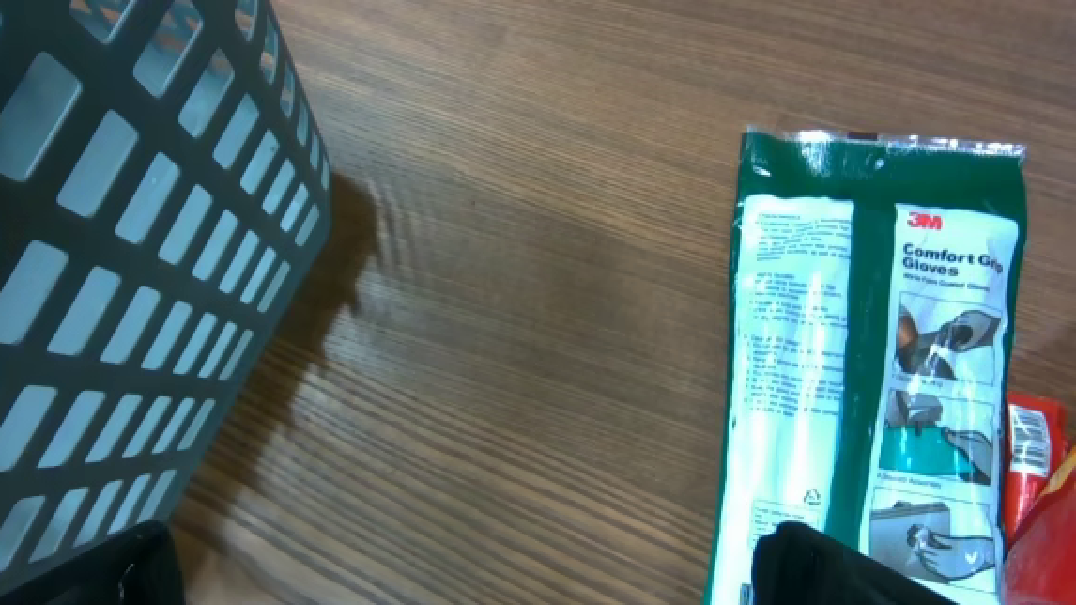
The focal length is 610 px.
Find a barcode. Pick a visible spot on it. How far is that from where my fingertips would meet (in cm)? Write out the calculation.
Where the fingertips would meet: at (469, 556), depth ≈ 9.5 cm
Barcode: at (1028, 421), depth ≈ 29.1 cm
Ahead = object depth - fingertip depth = 29.1 - 9.5 = 19.6 cm
Right of the fingertips ≈ 26.7 cm
Down from the fingertips ≈ 0.5 cm
Straight-line distance = √(ahead² + right² + down²) = √(19.6² + 26.7² + 0.5²) = 33.1 cm
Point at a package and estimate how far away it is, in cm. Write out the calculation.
Position in the image: (881, 218)
Edge pixels: (727, 401), (1001, 417)
Size in the image = √((1001 - 727)² + (417 - 401)²) = 274 px
Physical size ≈ 12.7 cm
Distance from the camera = focal length · physical size / size in the image = 610 · 12.7 / 274 = 28.3 cm
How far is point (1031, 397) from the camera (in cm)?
29.8
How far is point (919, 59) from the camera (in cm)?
33.9
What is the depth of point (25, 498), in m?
0.18
